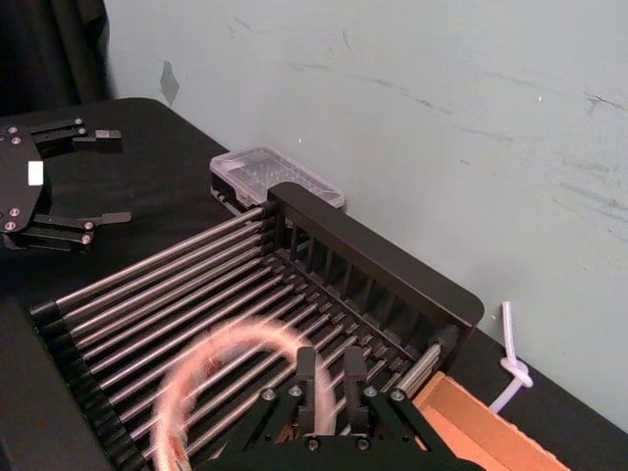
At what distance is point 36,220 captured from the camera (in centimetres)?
24.8

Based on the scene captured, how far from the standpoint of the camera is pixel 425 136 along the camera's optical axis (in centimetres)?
35.0

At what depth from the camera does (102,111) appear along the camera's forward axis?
2.202 feet

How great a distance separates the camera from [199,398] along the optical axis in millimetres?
285

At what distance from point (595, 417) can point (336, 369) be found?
21.4 centimetres

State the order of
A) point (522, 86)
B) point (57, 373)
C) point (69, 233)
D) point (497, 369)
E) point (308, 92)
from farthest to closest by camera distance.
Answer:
1. point (308, 92)
2. point (497, 369)
3. point (522, 86)
4. point (69, 233)
5. point (57, 373)

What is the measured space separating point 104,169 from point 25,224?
316mm

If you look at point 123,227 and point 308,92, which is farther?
point 308,92

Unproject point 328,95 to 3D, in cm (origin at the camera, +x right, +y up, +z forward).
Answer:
(1.3, 15.9, 41.9)

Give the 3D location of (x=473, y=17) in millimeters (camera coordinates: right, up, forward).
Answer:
(116, 166, 283)

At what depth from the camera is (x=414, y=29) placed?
32.0 cm

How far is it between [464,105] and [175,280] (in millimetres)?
279

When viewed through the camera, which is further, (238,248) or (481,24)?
(238,248)

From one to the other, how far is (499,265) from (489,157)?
0.097 metres

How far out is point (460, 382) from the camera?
32.4 cm

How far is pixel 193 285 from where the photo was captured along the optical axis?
1.127 feet

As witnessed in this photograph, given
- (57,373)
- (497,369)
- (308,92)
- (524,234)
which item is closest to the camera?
(57,373)

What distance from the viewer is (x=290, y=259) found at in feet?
1.279

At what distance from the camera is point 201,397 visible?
286 mm

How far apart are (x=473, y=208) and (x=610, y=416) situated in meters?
0.205

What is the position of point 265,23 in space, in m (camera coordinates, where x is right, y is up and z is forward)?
(-0.060, 0.255, 0.449)

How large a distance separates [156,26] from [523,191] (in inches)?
25.25

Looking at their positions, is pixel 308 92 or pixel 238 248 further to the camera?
pixel 308 92
